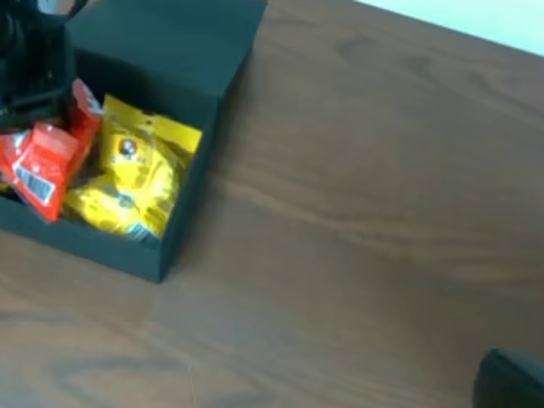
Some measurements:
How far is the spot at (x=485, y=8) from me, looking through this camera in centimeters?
about 77.8cm
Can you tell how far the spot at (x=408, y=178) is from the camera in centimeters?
about 67.2cm
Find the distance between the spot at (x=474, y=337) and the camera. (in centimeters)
about 59.7cm
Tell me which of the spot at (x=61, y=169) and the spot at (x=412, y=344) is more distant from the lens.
the spot at (x=412, y=344)
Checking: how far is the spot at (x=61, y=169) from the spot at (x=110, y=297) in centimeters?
about 13.7cm
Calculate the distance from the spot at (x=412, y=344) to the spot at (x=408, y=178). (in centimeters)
about 18.5cm
